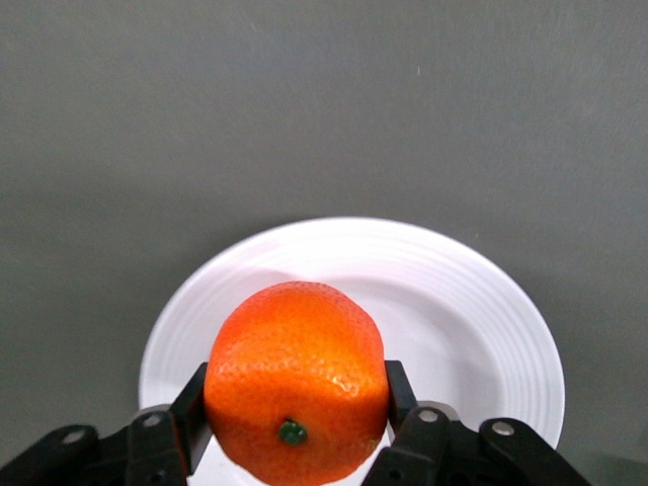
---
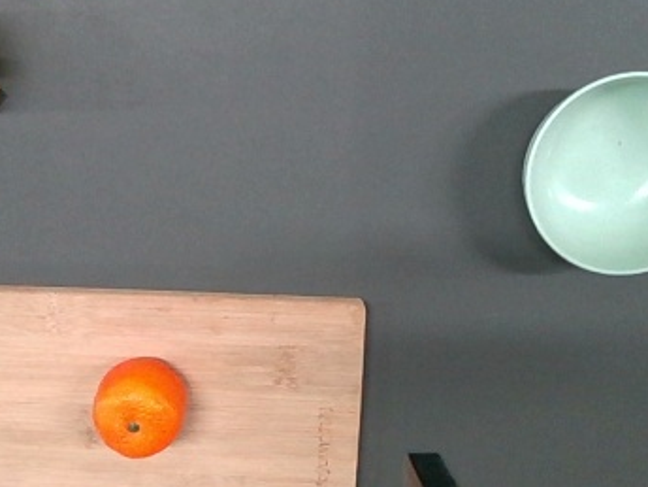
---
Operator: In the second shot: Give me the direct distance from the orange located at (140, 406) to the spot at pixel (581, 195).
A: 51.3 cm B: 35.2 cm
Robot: B
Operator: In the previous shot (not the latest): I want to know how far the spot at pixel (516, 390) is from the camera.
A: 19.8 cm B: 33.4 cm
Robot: A
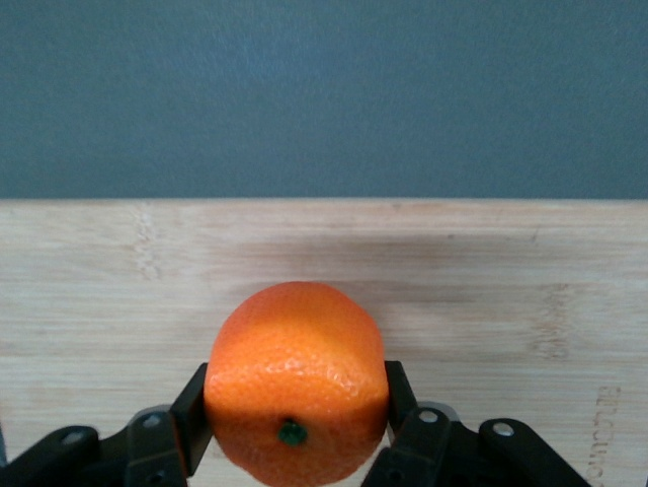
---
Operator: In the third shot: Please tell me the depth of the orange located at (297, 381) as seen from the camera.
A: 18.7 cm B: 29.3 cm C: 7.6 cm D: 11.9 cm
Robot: D
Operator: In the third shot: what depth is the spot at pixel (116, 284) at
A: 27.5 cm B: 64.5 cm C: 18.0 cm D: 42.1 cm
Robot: C
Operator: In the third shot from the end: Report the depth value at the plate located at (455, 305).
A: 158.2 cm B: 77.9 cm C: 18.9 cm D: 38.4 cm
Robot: C
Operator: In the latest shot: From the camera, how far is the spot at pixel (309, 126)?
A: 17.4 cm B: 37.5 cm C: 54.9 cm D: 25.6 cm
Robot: A
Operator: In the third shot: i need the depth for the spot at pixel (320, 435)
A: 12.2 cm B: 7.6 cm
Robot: A
